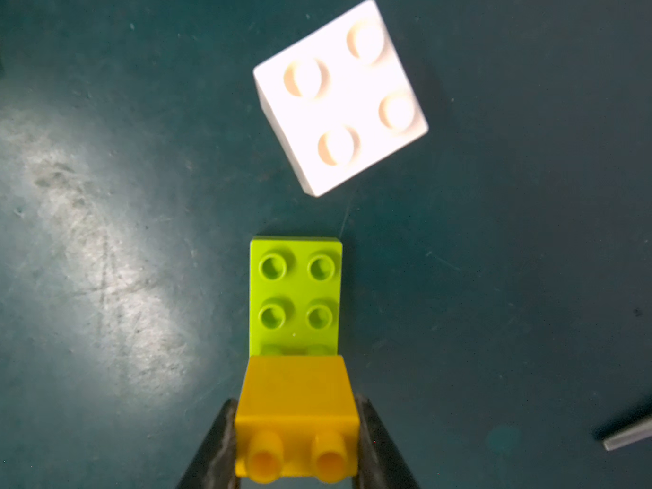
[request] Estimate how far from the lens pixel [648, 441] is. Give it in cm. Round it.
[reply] 17 centimetres
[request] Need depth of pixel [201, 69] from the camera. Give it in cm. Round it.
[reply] 11 centimetres
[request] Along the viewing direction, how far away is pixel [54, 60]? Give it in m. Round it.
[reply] 0.10 metres
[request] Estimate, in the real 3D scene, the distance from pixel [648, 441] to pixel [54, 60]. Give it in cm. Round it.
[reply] 28 centimetres
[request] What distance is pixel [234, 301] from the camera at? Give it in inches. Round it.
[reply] 5 inches
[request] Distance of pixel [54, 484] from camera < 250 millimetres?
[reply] yes
